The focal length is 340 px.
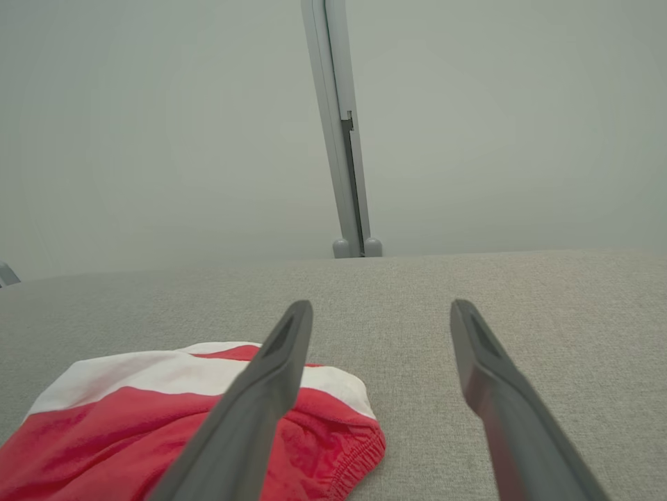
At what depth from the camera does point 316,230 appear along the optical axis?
2.610 ft

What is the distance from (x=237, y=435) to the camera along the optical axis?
6.3cm

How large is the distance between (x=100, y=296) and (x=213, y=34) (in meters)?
0.483

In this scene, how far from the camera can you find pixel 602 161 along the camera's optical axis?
1.948 feet

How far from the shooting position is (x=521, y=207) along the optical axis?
0.667 m

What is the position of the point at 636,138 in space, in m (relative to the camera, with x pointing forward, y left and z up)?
(0.562, -0.546, 0.205)

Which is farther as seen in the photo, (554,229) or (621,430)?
(554,229)

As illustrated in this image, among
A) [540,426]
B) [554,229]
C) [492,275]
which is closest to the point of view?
[540,426]

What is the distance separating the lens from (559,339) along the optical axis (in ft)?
0.865

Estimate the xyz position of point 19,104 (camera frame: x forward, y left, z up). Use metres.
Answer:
(0.791, 0.658, 0.305)

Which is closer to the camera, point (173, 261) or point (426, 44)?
point (426, 44)

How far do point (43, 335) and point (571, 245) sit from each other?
879mm

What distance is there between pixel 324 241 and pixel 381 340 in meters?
0.521

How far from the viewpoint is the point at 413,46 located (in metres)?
0.587

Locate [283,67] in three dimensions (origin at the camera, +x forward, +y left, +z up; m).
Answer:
(0.651, 0.087, 0.326)

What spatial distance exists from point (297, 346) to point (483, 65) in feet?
2.129

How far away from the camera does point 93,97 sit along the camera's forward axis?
752 mm

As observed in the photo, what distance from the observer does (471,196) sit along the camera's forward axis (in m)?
0.682

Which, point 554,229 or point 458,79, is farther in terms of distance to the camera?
point 554,229

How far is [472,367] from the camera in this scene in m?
0.077

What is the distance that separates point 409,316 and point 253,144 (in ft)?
1.789

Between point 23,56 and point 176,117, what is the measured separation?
1.044 feet

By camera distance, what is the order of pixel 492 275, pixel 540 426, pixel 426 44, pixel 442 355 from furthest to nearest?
pixel 426 44
pixel 492 275
pixel 442 355
pixel 540 426
